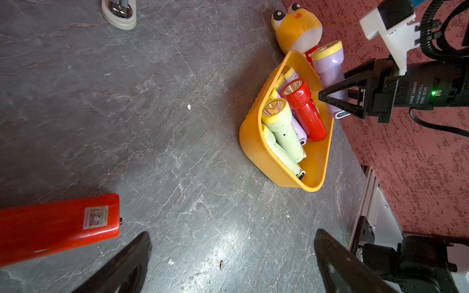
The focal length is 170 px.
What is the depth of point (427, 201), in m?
0.528
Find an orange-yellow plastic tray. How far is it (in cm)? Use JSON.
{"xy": [256, 149], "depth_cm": 23.9}
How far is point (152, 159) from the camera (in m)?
0.196
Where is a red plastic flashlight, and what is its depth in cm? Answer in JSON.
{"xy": [297, 92], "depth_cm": 27.6}
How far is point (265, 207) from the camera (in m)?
0.278
